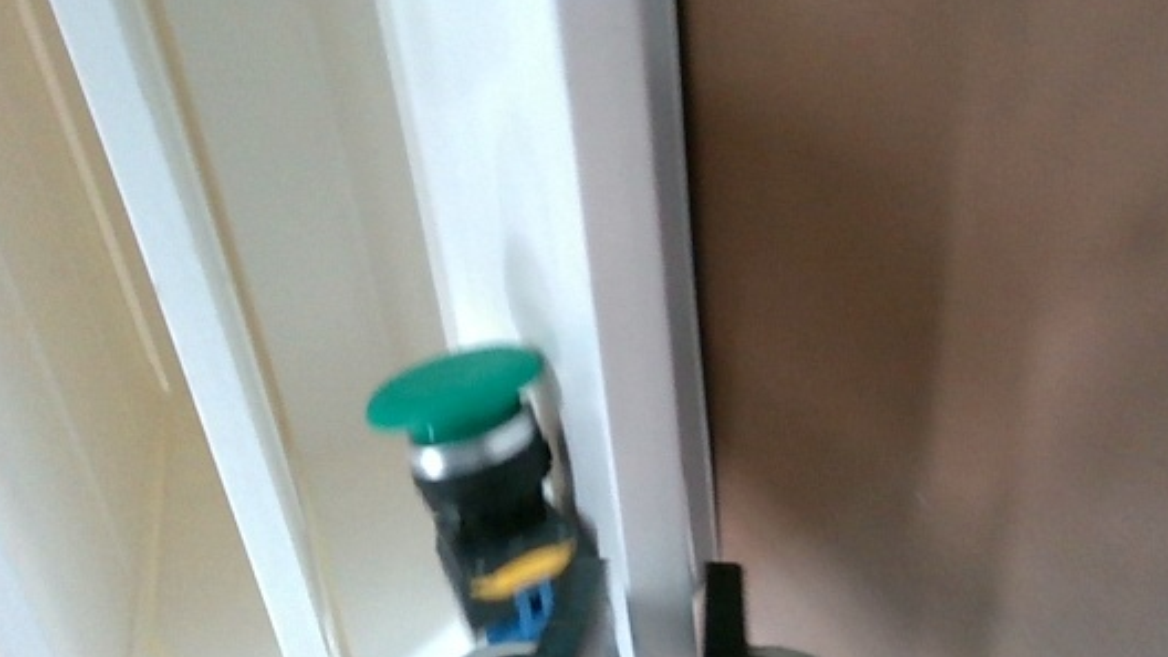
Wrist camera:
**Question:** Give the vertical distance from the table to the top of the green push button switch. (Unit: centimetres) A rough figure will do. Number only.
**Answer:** 12

